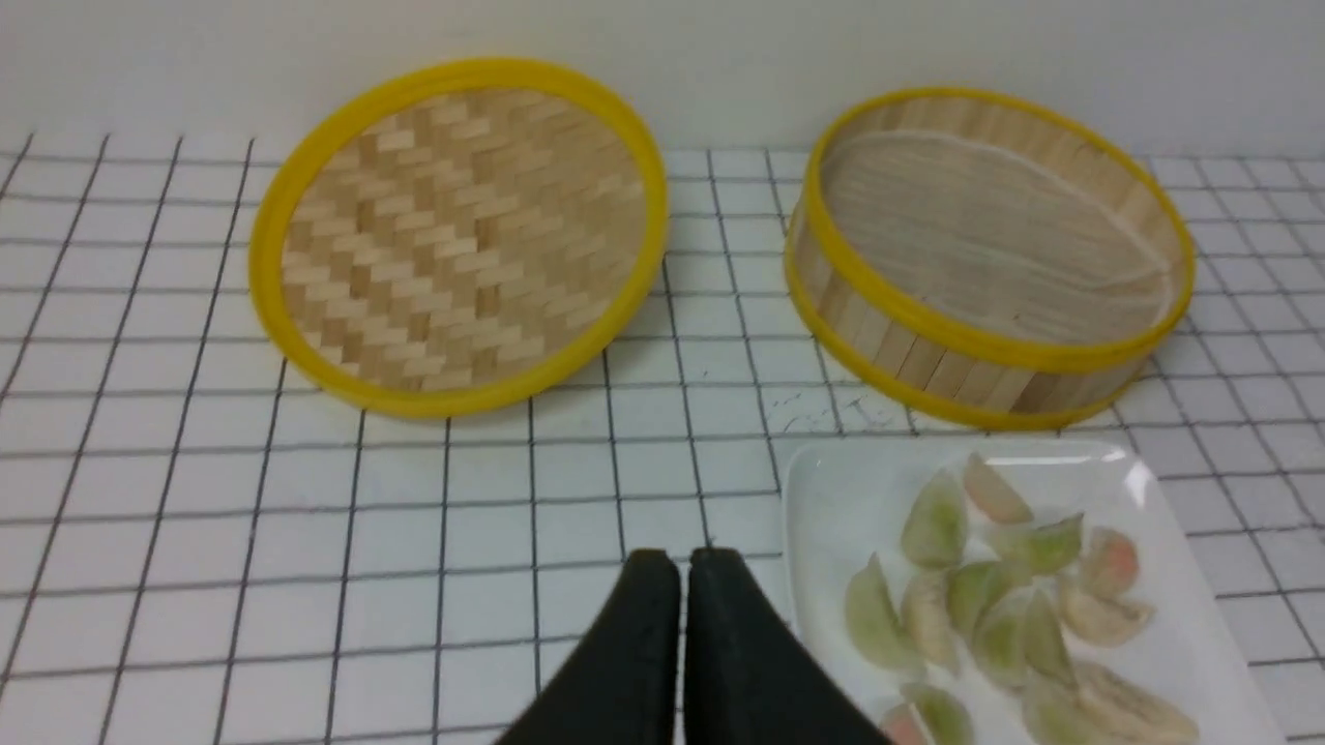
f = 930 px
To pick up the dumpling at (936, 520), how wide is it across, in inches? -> around 1.3 in
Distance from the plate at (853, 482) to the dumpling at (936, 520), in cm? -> around 5.0 cm
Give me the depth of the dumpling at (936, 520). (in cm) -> around 52.7 cm
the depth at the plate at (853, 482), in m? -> around 0.544 m
